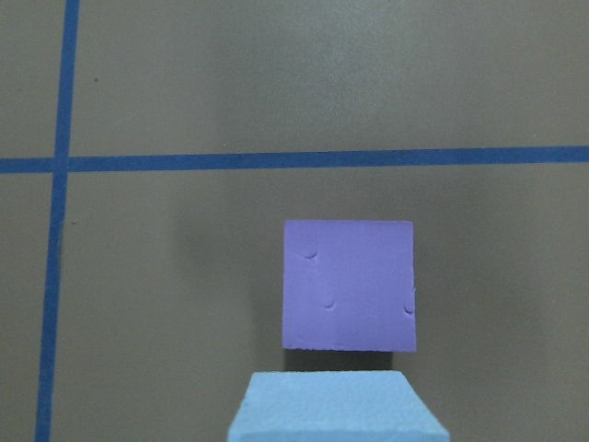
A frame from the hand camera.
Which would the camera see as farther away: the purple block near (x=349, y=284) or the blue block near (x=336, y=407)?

purple block

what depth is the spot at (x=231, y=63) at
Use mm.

277

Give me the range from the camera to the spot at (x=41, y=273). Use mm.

272

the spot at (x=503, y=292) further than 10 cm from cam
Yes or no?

yes

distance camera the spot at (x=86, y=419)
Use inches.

10.2

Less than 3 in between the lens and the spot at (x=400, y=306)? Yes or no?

no

